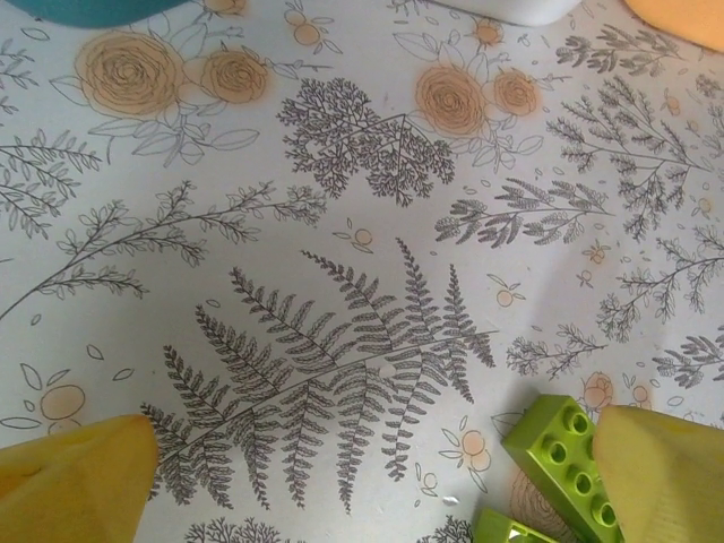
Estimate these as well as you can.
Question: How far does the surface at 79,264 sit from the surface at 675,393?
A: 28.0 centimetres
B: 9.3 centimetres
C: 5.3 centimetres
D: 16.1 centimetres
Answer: A

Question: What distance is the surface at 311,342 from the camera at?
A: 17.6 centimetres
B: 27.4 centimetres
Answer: A

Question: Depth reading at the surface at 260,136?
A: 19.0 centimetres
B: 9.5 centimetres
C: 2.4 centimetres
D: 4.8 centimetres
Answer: A

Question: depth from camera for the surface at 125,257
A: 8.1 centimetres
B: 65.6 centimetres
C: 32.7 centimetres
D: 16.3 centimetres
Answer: D

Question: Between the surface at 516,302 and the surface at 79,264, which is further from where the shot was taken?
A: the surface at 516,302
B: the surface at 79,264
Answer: A

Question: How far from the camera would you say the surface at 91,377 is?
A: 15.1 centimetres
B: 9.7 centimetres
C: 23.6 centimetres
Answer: A

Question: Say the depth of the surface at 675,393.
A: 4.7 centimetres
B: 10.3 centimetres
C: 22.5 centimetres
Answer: C

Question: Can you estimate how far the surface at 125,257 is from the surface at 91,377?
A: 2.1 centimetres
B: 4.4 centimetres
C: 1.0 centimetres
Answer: B

